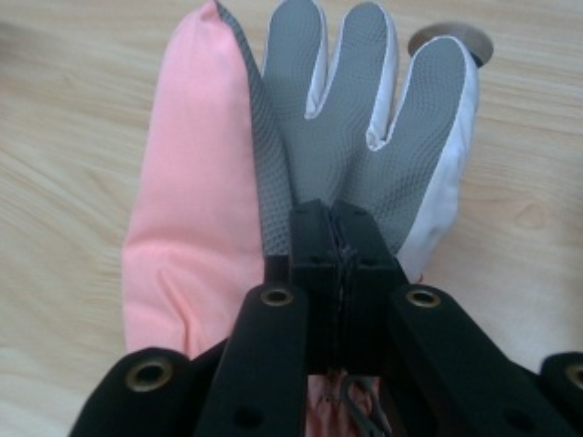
> Distance of pixel column 532, row 348 from the lens? I need it in mm. Number only.
152
> Does the camera see pixel column 542, row 323 from a shorter distance than pixel column 115, row 292? True or false?
True.
> Report the depth difference of pixel column 556, row 39 with respect to pixel column 352, row 184. I need it in mm. Number only.
114
> Who's farther from the camera here, pixel column 132, row 203 or pixel column 62, row 71?
pixel column 62, row 71
> Distance from pixel column 542, row 323 to pixel column 132, row 203? I need it in mm. Number only.
200
> I want to know how far pixel column 556, row 39 is from pixel column 352, row 184. I need it in mm. Number only.
205
